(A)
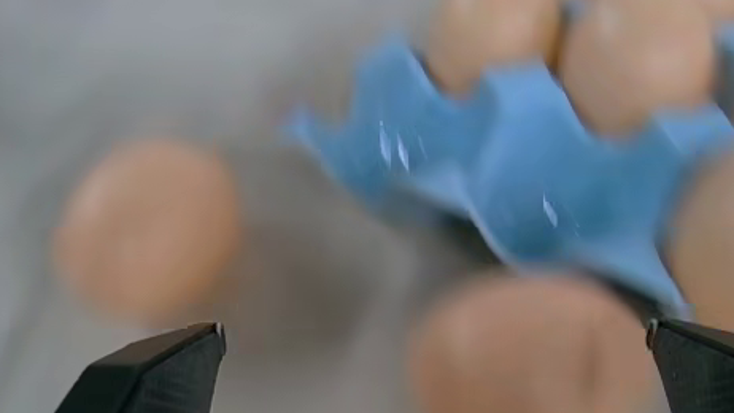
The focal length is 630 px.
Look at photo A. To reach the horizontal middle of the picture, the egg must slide right.
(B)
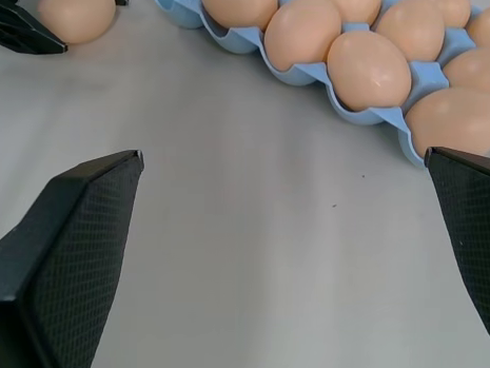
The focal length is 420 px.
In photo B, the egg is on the right.
